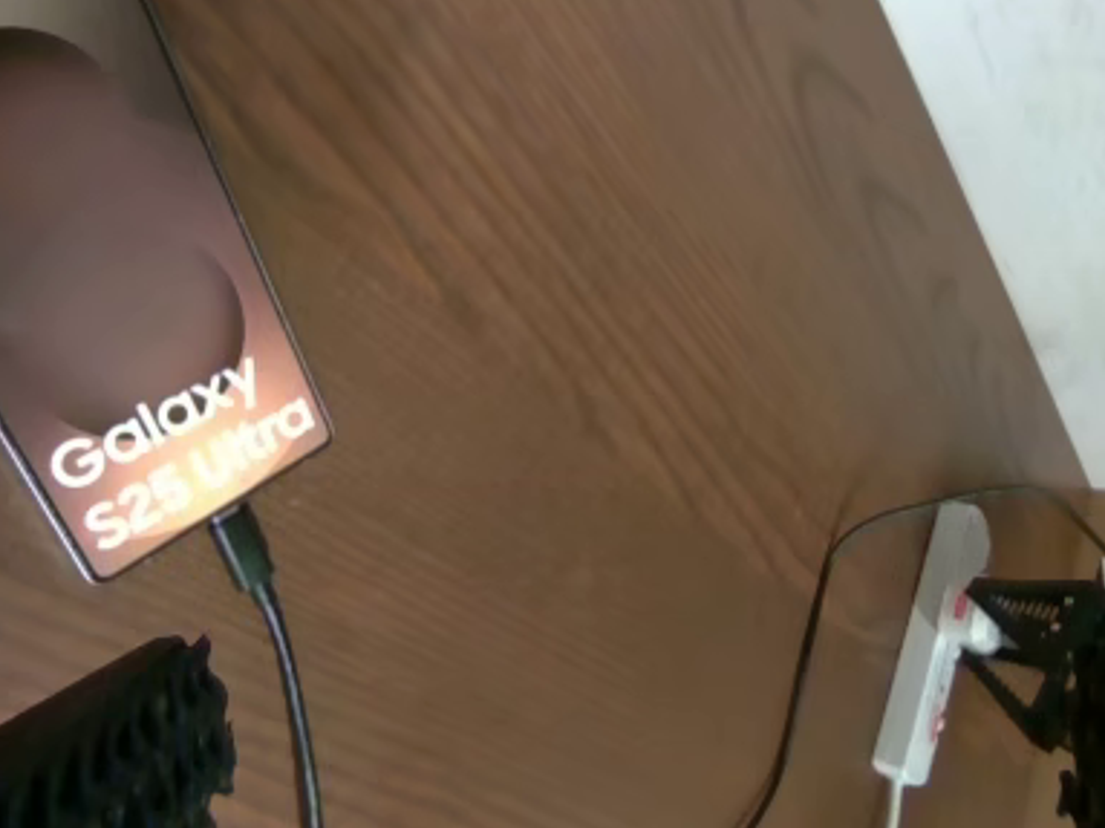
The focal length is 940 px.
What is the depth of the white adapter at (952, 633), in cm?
68.9
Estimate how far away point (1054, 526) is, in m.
1.006
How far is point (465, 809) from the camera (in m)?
0.359
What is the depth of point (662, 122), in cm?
42.6
